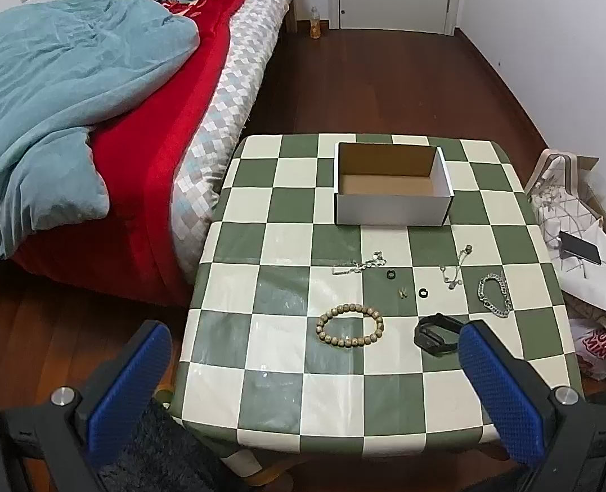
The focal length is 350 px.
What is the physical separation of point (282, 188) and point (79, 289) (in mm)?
897

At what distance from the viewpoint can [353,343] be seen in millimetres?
436

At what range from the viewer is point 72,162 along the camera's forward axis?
528 mm

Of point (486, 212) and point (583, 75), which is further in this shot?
point (583, 75)

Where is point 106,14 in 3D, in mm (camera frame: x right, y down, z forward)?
(-743, -837, 907)

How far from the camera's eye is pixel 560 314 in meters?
0.423

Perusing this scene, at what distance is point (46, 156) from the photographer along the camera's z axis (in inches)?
20.18

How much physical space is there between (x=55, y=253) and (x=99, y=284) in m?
0.141

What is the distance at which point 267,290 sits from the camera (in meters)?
0.495

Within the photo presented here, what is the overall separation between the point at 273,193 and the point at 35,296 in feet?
3.574

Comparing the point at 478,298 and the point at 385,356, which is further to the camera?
the point at 478,298

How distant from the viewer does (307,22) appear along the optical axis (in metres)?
2.126

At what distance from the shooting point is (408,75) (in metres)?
1.694

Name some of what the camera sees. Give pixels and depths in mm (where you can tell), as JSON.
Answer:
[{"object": "empty cardboard box", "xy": [393, 185]}, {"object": "checkered worktop", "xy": [255, 401], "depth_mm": 403}, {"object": "black fitness band", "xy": [441, 334]}, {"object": "wooden bead bracelet", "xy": [349, 325]}]

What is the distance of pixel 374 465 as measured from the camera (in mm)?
707

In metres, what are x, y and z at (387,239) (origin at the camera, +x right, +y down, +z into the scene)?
(0.134, -0.010, 0.533)

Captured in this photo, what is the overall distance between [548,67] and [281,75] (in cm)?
139.2

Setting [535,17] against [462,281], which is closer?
[462,281]
